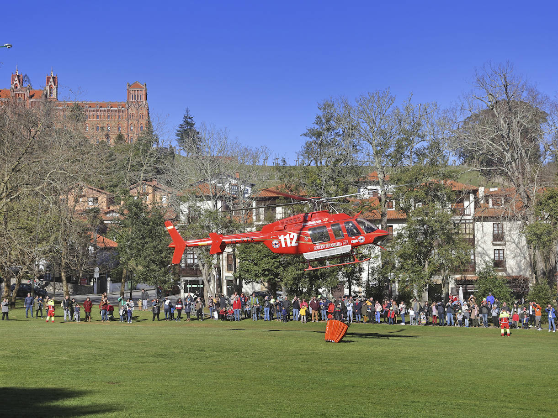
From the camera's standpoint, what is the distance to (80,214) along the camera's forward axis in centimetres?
4558

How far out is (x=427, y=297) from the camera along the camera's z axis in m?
51.3

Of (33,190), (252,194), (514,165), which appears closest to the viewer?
(33,190)

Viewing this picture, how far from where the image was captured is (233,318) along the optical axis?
3972 cm

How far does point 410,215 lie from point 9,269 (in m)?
28.2

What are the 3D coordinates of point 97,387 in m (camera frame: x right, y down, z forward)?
(-4.44, 4.38, 13.64)

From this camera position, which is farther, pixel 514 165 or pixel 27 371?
pixel 514 165

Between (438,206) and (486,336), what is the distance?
16015 mm

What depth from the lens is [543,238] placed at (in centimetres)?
3865

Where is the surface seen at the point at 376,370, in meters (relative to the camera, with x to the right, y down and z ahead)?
(3.00, 4.99, 17.06)

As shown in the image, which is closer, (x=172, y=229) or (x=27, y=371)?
(x=27, y=371)

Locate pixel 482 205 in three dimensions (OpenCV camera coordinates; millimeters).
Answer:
(19468, -371, 52801)

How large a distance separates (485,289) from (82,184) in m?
30.0

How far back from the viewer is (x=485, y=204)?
159 ft

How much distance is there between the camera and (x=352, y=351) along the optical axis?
21.6 metres

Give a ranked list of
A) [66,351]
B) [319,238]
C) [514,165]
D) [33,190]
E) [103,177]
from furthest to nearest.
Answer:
[514,165] > [103,177] > [33,190] > [319,238] > [66,351]

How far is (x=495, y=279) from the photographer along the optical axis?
42.5 meters

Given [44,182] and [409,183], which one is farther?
[409,183]

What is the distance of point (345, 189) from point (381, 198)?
5157 millimetres

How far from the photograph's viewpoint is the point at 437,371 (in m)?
17.2

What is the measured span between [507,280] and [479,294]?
33.8ft

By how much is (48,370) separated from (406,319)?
29.9 metres

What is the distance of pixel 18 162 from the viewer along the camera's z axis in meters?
30.6
